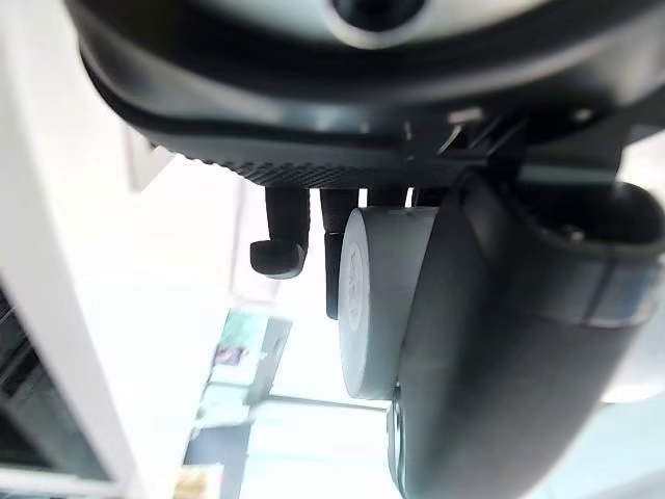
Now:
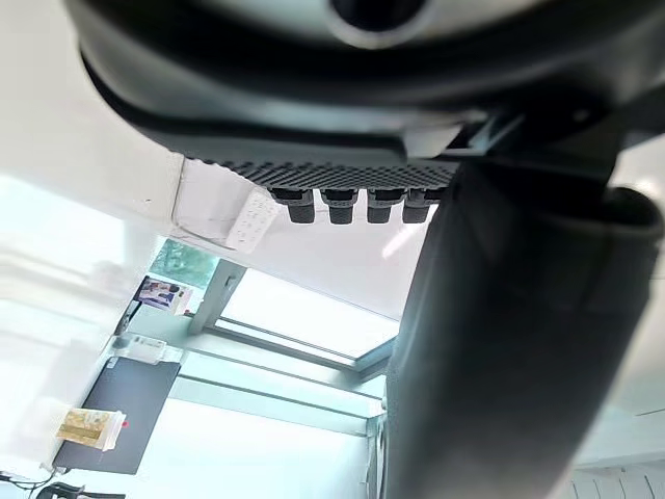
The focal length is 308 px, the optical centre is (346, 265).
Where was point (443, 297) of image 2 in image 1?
on the gripper
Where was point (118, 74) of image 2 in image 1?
on the gripper
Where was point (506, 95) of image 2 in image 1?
on the gripper
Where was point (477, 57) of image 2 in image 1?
on the gripper
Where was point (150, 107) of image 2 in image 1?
on the gripper
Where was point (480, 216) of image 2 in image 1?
on the gripper
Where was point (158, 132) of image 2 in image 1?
on the gripper
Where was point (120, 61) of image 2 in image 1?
on the gripper
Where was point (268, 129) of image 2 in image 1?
on the gripper
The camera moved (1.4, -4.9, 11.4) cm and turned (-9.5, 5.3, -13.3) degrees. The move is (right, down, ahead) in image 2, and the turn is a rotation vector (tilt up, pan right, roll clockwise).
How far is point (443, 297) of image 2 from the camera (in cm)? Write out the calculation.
Match in image 1: it moves with the camera, so can't triangulate
Estimated depth ≈ 5.5 cm
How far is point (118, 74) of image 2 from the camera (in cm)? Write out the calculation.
Match in image 1: it moves with the camera, so can't triangulate
Estimated depth ≈ 4.4 cm
